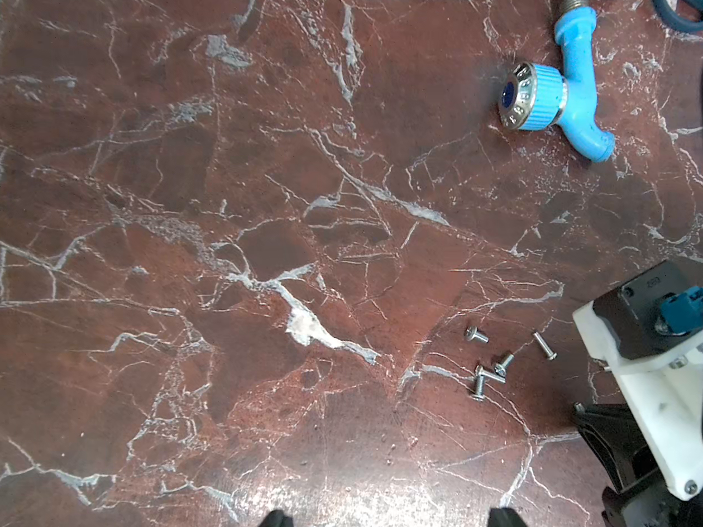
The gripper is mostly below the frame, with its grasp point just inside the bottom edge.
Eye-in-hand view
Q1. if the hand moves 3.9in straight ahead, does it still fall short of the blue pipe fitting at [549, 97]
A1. yes

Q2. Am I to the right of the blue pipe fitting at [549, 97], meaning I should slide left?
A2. no

